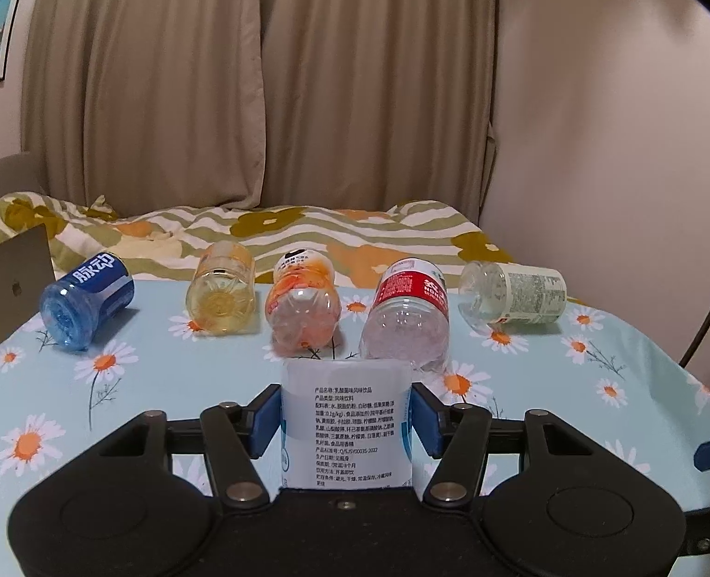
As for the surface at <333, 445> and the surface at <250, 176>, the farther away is the surface at <250, 176>.
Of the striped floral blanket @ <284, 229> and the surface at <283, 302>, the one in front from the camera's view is the surface at <283, 302>.
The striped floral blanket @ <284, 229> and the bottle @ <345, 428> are 963 millimeters apart.
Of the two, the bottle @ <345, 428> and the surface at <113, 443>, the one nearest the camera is the surface at <113, 443>.
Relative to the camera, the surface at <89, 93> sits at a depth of 1011 millimeters.
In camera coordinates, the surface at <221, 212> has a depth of 1213 millimeters.
